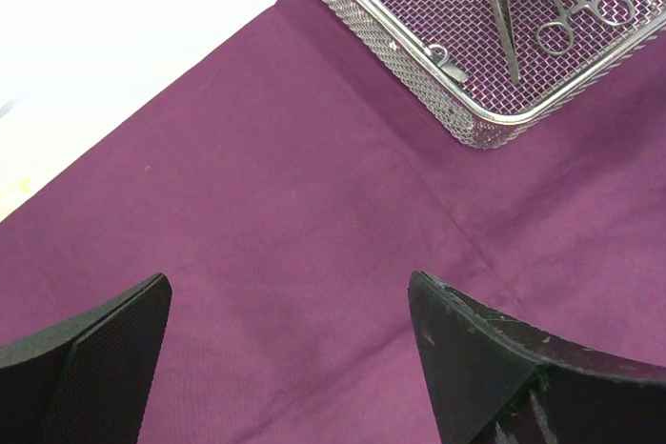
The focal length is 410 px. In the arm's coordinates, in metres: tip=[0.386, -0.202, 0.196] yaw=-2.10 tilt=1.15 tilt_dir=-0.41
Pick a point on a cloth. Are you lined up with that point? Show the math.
Cloth: at (283, 186)
Going straight down, the gripper lands at: (346, 312)
Offset right in the image ≈ -0.048 m
Offset up in the image ≈ 0.103 m
Image right, in the arm's axes = (cos(yaw), sin(yaw)) = (cos(-2.10), sin(-2.10)) = (-0.505, -0.863)
Image up, in the arm's axes = (-sin(yaw), cos(yaw)) = (0.863, -0.505)
Move = offset right * image right + offset up * image up = -0.048 * (-0.505, -0.863) + 0.103 * (0.863, -0.505) = (0.113, -0.011) m
Goal = tip + move = (0.386, -0.202) + (0.113, -0.011) = (0.499, -0.213) m
Length of the move = sqrt(0.113^2 + (-0.011)^2) = 0.114 m
Lined up (within 0.02 m)? 0.114 >= 0.02, so no
